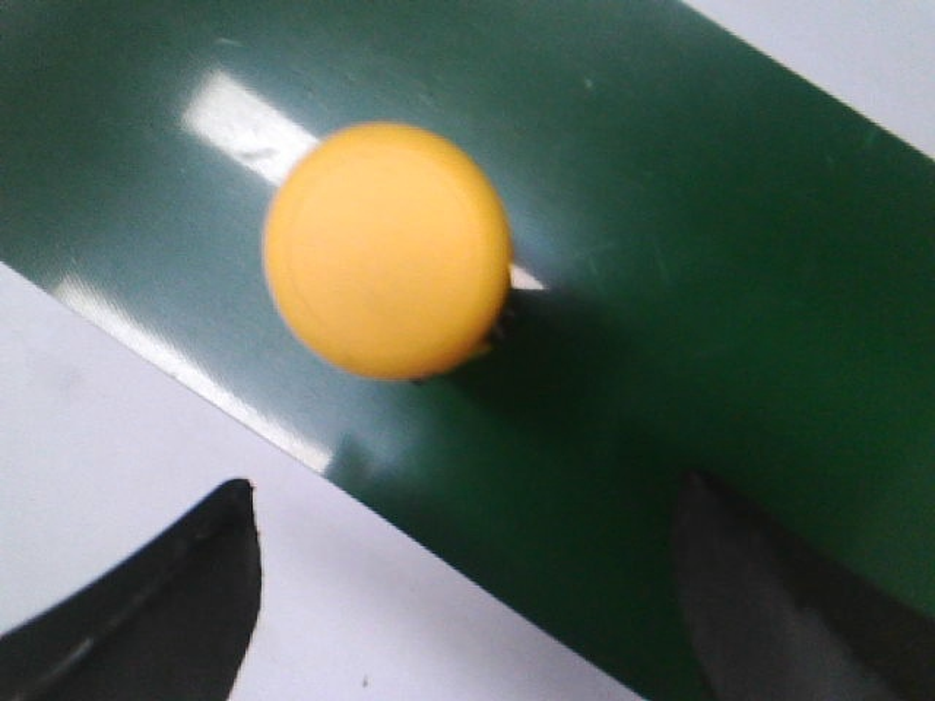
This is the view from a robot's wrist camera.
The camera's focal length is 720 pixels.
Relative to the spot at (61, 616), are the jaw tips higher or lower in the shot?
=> Higher.
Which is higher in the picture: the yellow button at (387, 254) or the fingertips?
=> The yellow button at (387, 254).
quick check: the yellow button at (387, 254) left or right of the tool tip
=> Left.
